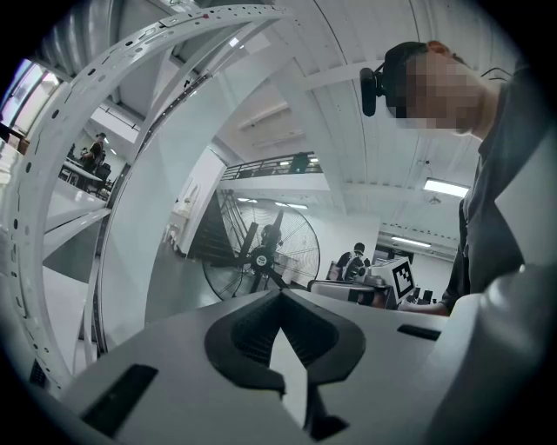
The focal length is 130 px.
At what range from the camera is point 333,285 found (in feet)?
0.598

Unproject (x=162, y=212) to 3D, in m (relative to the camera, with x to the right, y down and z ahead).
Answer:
(-0.492, -0.042, 0.451)

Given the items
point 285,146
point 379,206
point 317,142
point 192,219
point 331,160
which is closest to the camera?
point 317,142

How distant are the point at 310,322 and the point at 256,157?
5.469 metres

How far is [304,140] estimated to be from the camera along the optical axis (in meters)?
3.840

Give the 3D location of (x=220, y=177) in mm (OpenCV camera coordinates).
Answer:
(-1179, -920, 2500)

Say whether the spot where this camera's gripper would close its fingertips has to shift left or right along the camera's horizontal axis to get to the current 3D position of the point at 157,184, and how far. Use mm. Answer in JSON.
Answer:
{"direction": "left", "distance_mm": 488}

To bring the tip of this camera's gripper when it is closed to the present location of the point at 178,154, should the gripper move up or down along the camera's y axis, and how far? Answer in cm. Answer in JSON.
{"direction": "up", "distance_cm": 34.3}

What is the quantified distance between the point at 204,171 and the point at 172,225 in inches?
59.07

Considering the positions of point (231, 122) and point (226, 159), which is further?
point (226, 159)

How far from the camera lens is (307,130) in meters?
1.458

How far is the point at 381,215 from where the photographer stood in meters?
2.950

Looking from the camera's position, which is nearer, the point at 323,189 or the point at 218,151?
the point at 323,189

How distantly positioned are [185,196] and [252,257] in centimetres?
310.5

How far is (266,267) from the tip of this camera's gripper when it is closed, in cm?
73.2

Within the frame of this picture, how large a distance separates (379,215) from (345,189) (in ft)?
4.680

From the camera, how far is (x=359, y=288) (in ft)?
0.568

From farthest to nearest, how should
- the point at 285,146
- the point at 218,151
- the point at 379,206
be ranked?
the point at 218,151 → the point at 285,146 → the point at 379,206

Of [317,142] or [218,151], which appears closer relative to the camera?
[317,142]

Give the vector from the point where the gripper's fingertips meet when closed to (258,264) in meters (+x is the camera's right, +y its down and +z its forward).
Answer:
(-0.127, 0.202, 0.650)

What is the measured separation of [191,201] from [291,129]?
3743 millimetres

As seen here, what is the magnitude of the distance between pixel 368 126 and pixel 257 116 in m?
4.463

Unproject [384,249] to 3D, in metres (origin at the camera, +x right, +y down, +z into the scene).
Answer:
(3.961, 1.034, 4.059)

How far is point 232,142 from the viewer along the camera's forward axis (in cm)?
500.3

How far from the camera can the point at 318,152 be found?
175.1 centimetres

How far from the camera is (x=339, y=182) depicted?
234.6 cm

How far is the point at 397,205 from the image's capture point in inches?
90.01
